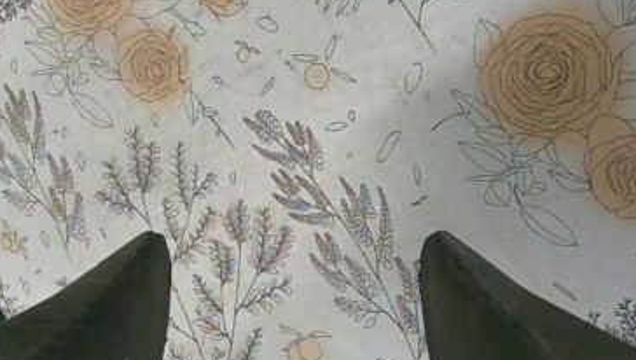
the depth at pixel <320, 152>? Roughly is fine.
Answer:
Maybe 27 cm.
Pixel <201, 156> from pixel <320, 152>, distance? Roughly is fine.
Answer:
I get 5 cm.
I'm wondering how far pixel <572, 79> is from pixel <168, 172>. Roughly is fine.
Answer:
About 15 cm, straight-line.
